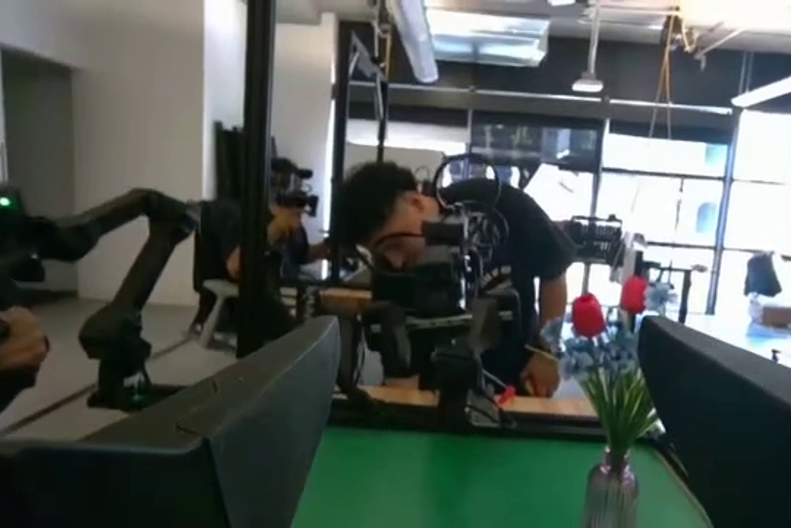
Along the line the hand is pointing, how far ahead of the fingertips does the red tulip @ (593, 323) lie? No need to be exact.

37 cm

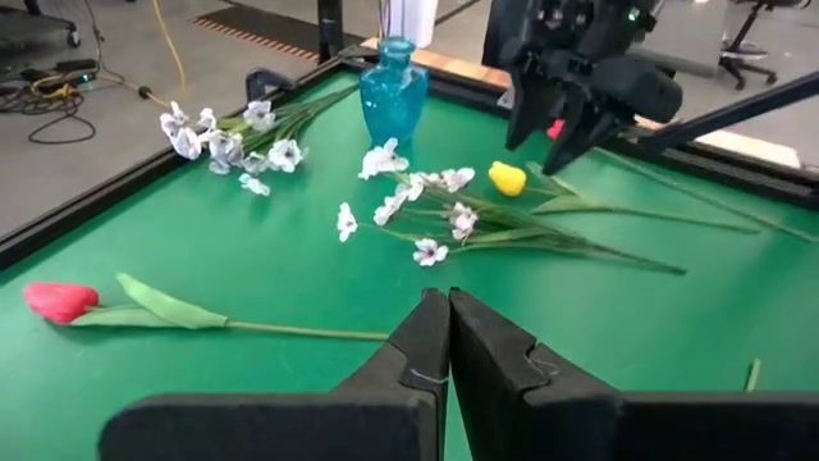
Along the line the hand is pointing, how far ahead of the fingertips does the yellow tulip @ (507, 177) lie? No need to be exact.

37 cm

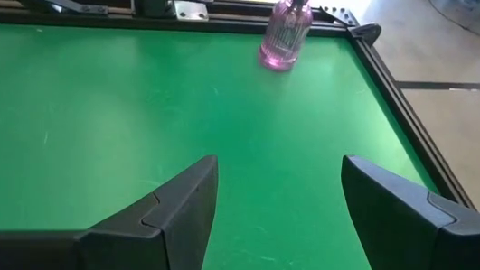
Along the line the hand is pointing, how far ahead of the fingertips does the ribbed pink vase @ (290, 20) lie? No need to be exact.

34 cm

